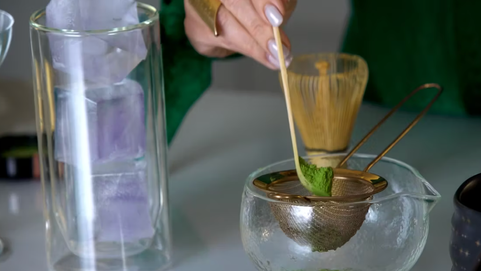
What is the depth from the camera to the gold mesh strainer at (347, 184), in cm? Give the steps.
Opposite edges: (259, 190), (442, 88)
Physical size parallel to the image plane: about 12.4 cm
Size in pixels = sqrt((442 - 259)^2 + (190 - 88)^2) = 210 px
Focal length: about 1320 px
Depth = focal length * physical size / size in pixels = 1320 * 12.4 / 210 = 77.9 cm
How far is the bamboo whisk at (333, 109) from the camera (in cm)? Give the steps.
Opposite edges: (328, 52), (328, 152)
Physical size parallel to the image plane: about 7.1 cm
Size in pixels = 152 - 52 = 100 px
Depth = focal length * physical size / size in pixels = 1320 * 7.1 / 100 = 93.7 cm
